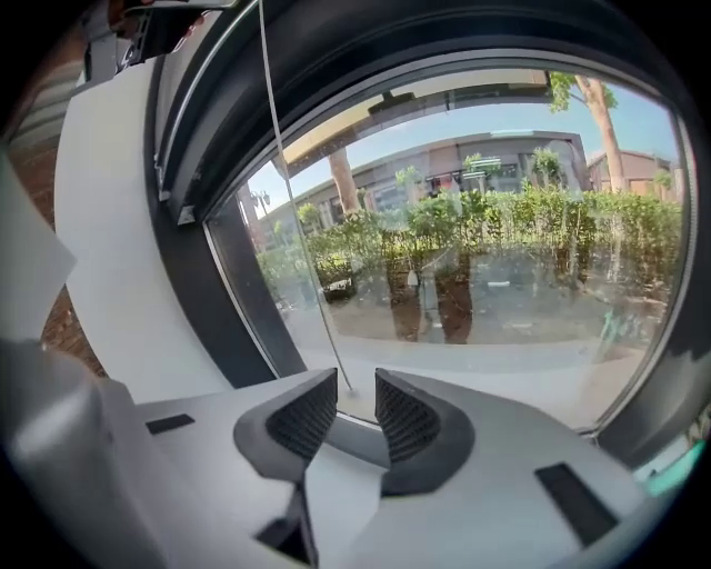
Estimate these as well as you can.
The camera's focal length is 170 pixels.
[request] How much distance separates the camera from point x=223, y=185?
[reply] The estimated depth of point x=223, y=185 from the camera is 20.8cm.
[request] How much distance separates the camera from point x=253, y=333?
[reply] The estimated depth of point x=253, y=333 from the camera is 42.8cm.
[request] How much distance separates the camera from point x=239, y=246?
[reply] The estimated depth of point x=239, y=246 from the camera is 39.5cm.
